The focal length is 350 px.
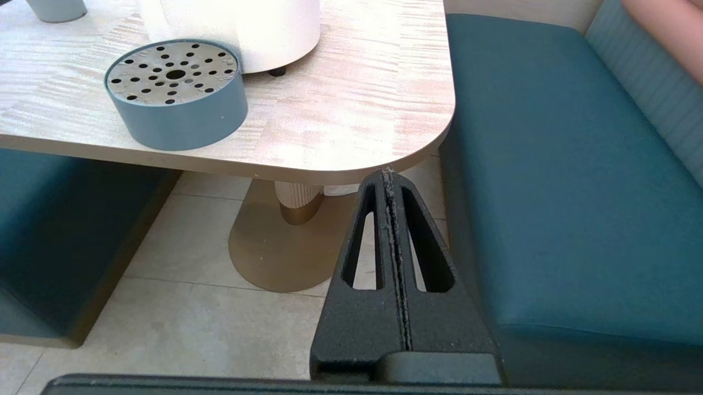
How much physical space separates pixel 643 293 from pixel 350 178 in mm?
553

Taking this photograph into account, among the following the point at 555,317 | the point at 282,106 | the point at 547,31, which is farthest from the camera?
the point at 547,31

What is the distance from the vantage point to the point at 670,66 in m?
0.85

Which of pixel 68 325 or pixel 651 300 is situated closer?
pixel 651 300

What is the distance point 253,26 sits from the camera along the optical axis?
36.2cm

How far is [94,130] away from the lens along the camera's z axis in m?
0.33

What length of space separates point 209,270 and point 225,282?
66 millimetres

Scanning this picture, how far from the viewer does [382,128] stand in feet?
1.11

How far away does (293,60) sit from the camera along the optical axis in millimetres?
412

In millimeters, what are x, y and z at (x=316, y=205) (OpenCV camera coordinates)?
(-118, 22, 1137)

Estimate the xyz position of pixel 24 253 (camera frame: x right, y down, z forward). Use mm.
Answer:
(-628, 105, 676)

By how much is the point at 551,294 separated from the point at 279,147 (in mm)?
486

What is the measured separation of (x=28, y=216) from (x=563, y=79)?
1.29 metres

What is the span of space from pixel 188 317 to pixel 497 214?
31.33 inches

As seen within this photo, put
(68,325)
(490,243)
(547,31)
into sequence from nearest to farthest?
(490,243)
(68,325)
(547,31)

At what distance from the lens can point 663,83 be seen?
0.87 metres

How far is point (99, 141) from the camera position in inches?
12.62

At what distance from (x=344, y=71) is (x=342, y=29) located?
11.4cm

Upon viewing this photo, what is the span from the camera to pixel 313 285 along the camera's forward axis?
98.8cm

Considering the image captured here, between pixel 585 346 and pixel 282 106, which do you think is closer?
pixel 282 106

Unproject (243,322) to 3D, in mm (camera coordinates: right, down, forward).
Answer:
(-286, 319, 919)

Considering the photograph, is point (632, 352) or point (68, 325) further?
point (68, 325)

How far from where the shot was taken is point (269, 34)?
378 mm
